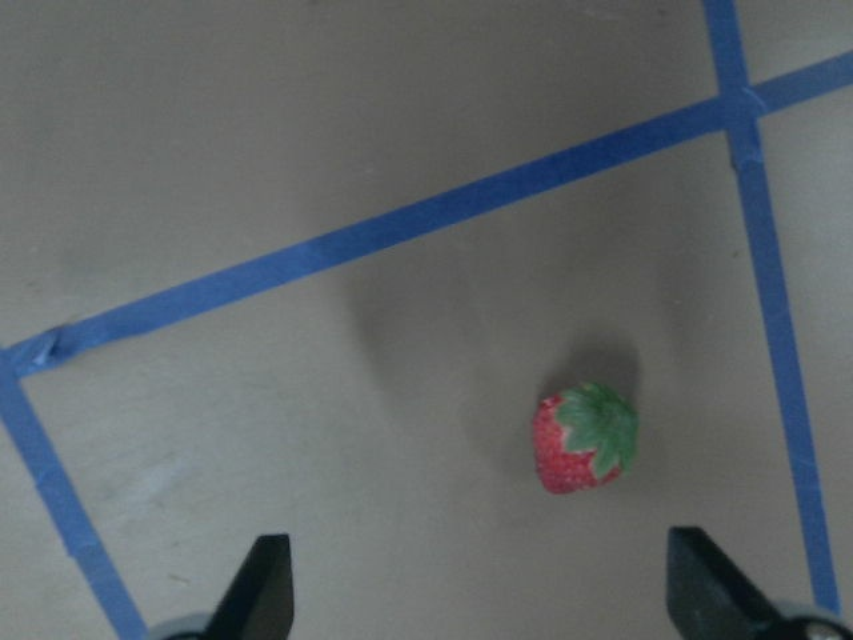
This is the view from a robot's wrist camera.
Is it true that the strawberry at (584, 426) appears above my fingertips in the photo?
Yes
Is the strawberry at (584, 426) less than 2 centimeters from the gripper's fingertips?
No
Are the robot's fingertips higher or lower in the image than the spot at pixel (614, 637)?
Higher
